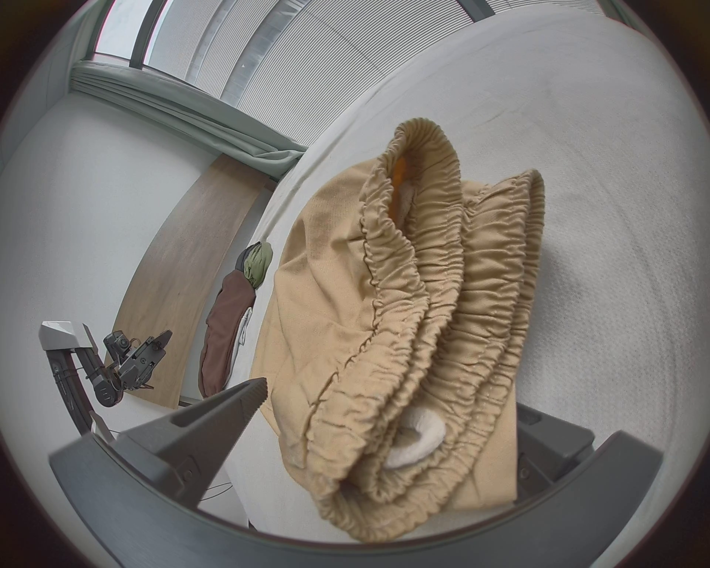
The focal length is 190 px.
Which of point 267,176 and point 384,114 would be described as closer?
point 384,114

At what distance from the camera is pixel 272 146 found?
0.989m

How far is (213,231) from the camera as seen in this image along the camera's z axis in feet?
2.912

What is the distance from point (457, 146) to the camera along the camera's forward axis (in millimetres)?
125

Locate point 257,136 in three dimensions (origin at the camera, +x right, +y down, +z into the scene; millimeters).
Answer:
(-589, -908, 914)

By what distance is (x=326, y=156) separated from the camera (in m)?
0.472

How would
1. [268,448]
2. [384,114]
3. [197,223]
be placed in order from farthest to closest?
1. [197,223]
2. [384,114]
3. [268,448]

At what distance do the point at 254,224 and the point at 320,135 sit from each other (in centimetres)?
66.4

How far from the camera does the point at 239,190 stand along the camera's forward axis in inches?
40.90

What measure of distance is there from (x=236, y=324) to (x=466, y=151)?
0.495 meters

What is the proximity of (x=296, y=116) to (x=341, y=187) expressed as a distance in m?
1.230

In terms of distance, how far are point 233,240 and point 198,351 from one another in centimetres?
61.7

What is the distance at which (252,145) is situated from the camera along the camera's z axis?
3.098 feet

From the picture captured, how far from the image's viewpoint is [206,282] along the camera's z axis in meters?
0.807

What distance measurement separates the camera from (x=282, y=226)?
478mm

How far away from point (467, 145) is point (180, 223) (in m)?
1.220

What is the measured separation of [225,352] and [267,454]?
29.3cm

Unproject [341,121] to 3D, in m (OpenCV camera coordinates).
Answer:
(-0.049, -0.687, 0.652)

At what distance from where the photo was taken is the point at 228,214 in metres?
0.969

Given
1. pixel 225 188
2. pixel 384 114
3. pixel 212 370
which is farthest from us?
pixel 225 188

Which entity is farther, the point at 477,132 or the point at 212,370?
the point at 212,370

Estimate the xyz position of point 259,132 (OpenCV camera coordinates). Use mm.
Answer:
(-570, -921, 899)
